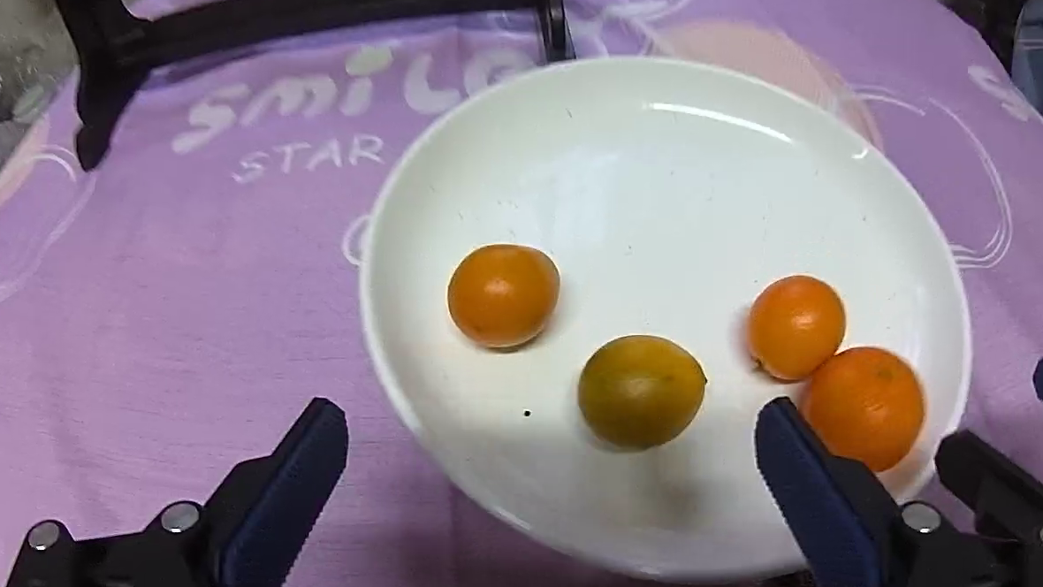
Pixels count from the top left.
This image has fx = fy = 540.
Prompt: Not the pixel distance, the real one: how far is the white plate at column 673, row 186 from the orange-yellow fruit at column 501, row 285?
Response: 116 millimetres.

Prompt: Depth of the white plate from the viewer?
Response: 261 millimetres.

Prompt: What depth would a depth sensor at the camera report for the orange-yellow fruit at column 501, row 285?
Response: 187 millimetres.

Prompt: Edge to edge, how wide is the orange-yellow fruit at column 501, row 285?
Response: 39 millimetres.

